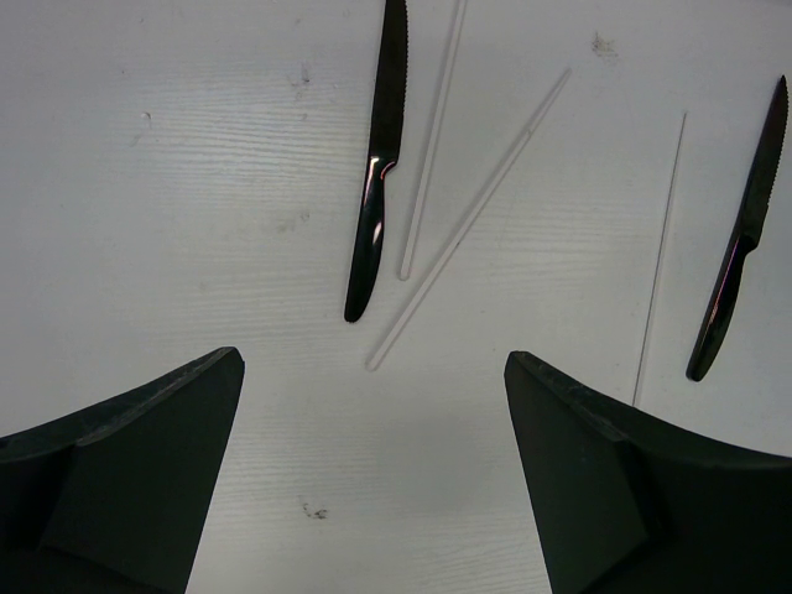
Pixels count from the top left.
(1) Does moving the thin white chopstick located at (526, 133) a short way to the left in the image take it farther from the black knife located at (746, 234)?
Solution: yes
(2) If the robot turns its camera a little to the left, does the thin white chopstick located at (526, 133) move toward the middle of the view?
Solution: no
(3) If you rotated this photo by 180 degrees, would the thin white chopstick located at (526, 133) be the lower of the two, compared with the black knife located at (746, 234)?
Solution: yes
